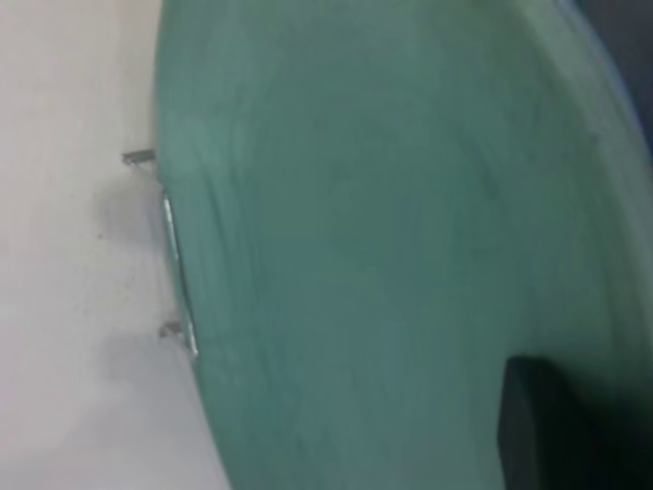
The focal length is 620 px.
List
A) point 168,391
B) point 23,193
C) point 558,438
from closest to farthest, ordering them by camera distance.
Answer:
point 558,438
point 23,193
point 168,391

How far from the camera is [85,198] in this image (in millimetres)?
292

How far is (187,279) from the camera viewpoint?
0.301m

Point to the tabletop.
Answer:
(70, 255)

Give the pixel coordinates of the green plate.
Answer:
[389,234]

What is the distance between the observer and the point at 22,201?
0.930 ft

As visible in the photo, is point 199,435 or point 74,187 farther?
point 199,435

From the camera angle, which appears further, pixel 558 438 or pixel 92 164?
pixel 92 164

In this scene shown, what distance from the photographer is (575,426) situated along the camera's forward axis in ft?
0.330

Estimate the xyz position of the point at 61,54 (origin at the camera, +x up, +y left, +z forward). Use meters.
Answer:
(0.089, 0.117, 0.284)

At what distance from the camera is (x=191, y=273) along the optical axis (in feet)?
0.989

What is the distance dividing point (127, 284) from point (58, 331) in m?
0.037

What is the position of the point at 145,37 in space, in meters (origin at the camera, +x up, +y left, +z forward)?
(0.101, 0.083, 0.295)

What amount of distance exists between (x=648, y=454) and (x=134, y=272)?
24.7cm

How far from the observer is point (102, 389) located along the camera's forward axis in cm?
30.2

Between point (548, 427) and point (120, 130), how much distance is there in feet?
0.823

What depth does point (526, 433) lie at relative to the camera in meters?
0.097

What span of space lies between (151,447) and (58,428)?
0.148 feet

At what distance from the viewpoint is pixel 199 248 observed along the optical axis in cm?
29.9
